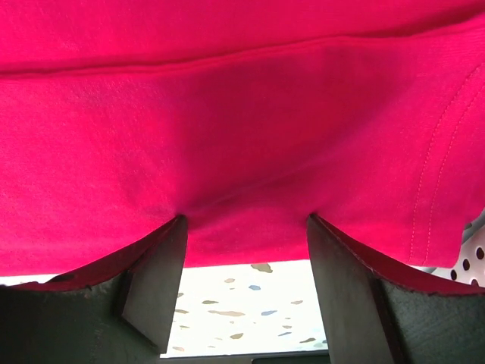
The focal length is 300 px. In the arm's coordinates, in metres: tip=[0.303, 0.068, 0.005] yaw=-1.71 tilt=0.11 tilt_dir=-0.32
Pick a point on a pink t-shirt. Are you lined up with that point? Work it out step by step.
Pink t-shirt: at (245, 117)
Where the gripper would land: (245, 222)
Offset right in the image ≈ 0.001 m
Offset up in the image ≈ 0.061 m
Image right, in the arm's axes = (cos(yaw), sin(yaw)) = (cos(-1.71), sin(-1.71)) = (-0.139, -0.990)
Image up, in the arm's axes = (-sin(yaw), cos(yaw)) = (0.990, -0.139)
Move = offset right × image right + offset up × image up = 0.001 × (-0.139, -0.990) + 0.061 × (0.990, -0.139) = (0.060, -0.009) m
New position = tip + move = (0.303, 0.068) + (0.060, -0.009) = (0.363, 0.059) m
Distance to move = √(0.060² + (-0.009)²) = 0.061 m
Lined up (within 0.02 m)? 0.061 ≥ 0.02, so no
